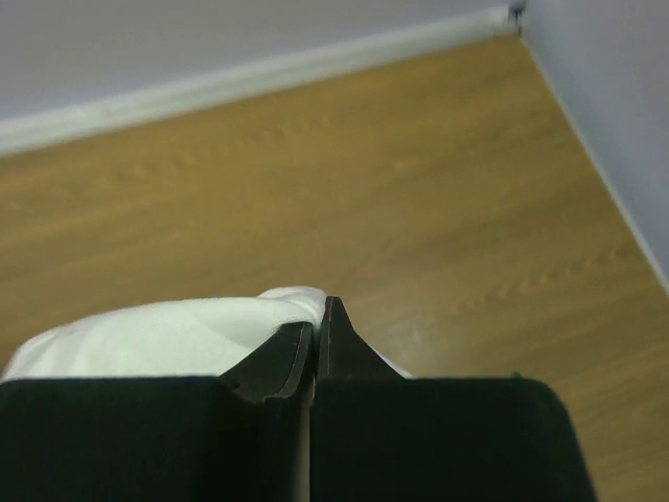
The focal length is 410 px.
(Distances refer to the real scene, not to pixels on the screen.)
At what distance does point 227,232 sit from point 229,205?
0.098 ft

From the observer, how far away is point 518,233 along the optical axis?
1.357 ft

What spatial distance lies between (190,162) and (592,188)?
0.427 metres

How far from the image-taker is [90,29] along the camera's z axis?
381mm

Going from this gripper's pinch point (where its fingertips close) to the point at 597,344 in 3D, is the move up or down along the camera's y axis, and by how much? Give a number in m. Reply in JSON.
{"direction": "down", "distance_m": 0.065}

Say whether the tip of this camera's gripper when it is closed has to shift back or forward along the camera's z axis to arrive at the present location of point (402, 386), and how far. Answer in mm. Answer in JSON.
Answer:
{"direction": "back", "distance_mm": 115}

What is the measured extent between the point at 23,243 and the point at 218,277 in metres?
0.201

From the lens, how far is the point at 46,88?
0.424 metres

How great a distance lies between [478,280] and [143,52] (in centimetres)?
41.0

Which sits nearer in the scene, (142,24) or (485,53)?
(142,24)

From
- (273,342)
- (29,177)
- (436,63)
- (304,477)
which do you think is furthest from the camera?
(436,63)

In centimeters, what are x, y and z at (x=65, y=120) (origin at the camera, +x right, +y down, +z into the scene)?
(-30.4, -14.8, 45.2)

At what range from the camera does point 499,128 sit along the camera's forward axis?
0.455 meters

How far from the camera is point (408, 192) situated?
42.6 cm

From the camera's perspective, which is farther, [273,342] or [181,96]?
[181,96]

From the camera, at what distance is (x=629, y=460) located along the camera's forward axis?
346mm

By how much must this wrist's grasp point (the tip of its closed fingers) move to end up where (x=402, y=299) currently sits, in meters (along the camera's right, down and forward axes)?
(0.068, 0.024, 0.241)

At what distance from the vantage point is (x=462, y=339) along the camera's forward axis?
1.241 feet

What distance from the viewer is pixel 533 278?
0.398 meters

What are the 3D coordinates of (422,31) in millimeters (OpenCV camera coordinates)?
(105, -271, 498)

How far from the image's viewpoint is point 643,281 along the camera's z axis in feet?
1.308

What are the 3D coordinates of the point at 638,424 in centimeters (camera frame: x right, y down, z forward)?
(26.4, 15.0, 35.6)

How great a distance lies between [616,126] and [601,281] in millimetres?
185

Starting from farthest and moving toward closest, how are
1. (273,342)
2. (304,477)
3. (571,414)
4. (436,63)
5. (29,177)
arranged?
(436,63)
(29,177)
(571,414)
(273,342)
(304,477)

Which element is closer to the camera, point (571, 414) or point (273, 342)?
point (273, 342)

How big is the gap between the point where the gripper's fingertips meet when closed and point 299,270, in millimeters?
250

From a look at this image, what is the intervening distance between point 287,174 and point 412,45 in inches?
9.01
